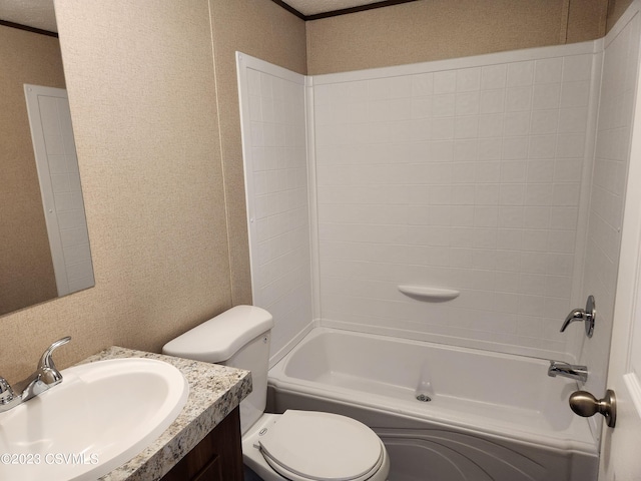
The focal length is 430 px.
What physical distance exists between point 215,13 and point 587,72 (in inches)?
66.8

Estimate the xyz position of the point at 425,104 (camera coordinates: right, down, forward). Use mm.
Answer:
(565, -733, 2301)

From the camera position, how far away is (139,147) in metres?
1.43

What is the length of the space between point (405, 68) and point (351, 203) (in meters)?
0.80

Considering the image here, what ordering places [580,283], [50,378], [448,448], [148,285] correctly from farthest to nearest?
[580,283] → [448,448] → [148,285] → [50,378]

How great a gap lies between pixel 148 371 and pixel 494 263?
1849mm

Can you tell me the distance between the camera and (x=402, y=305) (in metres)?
2.58

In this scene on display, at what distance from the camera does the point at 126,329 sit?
4.66 ft

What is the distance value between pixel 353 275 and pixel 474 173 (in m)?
0.93

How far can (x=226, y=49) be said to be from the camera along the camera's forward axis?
183cm

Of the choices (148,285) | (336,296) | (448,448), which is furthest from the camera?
(336,296)

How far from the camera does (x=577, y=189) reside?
2.09m

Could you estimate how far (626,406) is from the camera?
2.32 feet

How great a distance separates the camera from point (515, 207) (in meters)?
2.22

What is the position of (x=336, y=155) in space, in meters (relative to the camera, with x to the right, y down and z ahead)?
(0.09, -0.51, 2.54)

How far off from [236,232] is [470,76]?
1.43 metres

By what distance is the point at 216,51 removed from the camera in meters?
1.77

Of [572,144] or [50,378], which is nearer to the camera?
[50,378]

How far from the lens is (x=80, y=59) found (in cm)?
122

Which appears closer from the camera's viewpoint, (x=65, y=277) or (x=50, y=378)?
(x=50, y=378)

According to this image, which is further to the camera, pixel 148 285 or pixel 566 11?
pixel 566 11

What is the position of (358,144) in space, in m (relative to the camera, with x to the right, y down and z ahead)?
(0.22, -0.56, 2.48)

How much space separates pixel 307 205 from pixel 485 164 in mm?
1036
